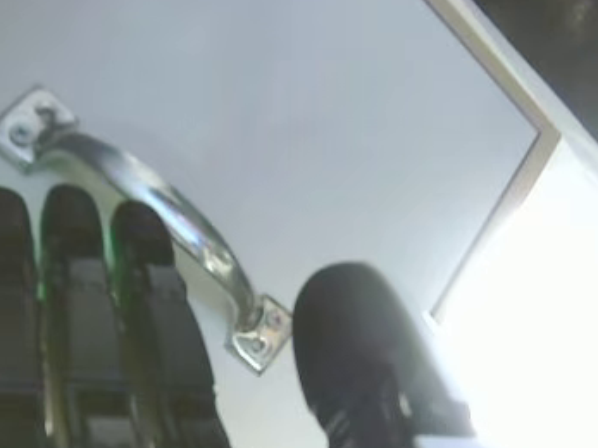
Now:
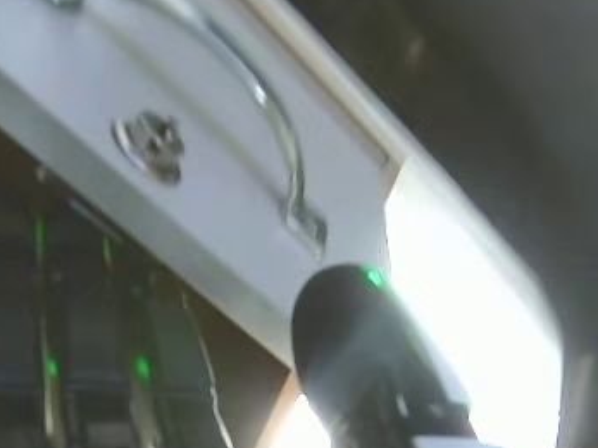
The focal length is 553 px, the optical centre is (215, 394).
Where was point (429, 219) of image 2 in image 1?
[582, 206]
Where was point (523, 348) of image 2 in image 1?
out of view
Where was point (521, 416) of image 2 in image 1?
out of view
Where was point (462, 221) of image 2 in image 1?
out of view
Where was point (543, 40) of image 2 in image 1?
out of view
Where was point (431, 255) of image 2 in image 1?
[580, 249]
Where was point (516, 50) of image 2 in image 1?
out of view
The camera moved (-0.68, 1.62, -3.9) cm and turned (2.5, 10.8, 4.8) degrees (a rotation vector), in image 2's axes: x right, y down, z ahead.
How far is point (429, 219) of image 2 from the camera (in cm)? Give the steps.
Same point in image 1: (582, 206)
Lens distortion: too large to triangulate
Depth ≈ 66.5 cm
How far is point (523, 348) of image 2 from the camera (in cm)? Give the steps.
Same point in image 1: out of view, so can't triangulate
Depth ≈ 71.7 cm
